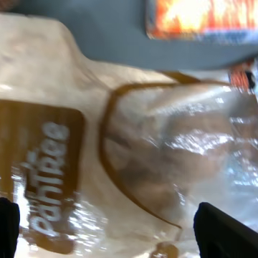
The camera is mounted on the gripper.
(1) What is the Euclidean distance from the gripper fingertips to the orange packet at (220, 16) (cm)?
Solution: Distance is 11.6 centimetres.
